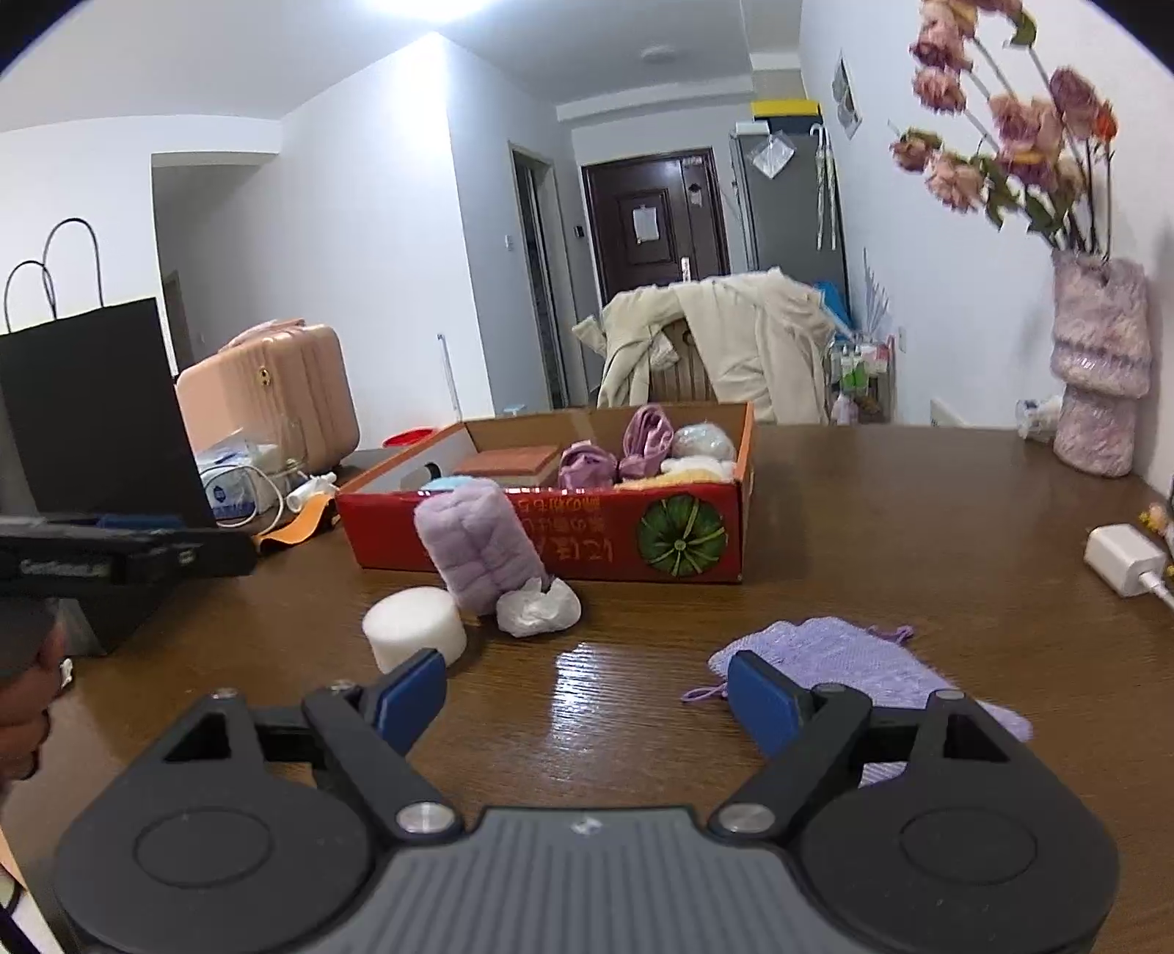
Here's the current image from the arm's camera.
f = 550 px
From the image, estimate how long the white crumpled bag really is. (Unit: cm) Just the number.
5.2
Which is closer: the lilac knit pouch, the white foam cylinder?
lilac knit pouch
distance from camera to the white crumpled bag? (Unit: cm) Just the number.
32.7
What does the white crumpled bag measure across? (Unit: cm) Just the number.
3.7
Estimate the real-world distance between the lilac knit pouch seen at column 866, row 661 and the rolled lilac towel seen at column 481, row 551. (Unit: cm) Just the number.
22.2
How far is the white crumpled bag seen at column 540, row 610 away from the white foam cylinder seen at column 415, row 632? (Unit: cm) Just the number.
7.6
